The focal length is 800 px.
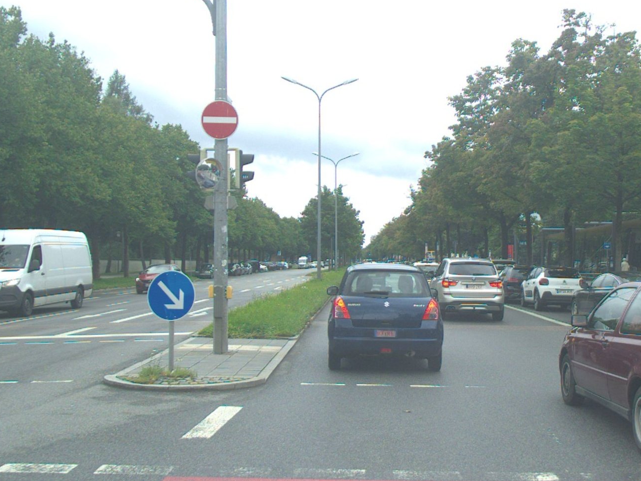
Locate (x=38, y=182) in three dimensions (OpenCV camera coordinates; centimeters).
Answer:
(-1241, -242, 3669)

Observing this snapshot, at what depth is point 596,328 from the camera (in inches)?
318

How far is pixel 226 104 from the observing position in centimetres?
1290

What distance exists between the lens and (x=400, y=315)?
10.8 metres

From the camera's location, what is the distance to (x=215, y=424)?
7.56m

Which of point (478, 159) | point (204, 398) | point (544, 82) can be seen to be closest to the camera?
point (204, 398)

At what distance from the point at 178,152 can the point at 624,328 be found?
75196mm

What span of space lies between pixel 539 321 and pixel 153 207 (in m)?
40.6

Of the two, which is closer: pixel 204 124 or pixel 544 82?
pixel 204 124

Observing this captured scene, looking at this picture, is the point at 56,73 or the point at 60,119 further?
the point at 56,73

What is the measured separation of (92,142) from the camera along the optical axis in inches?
1900

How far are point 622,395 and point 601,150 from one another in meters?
22.6

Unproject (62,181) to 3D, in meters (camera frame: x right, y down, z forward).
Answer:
(-13.39, -2.91, 43.20)

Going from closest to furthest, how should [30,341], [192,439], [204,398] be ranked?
[192,439] < [204,398] < [30,341]

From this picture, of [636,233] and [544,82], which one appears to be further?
[636,233]

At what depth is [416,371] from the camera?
439 inches

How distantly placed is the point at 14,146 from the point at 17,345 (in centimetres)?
1906

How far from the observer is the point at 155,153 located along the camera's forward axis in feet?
221

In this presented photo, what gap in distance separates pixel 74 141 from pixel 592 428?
124 ft

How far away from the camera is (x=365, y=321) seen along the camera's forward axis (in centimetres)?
1080

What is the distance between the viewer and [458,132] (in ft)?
159

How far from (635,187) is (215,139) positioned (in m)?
18.5

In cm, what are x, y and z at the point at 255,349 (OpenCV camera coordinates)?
(-110, 176, 1368)
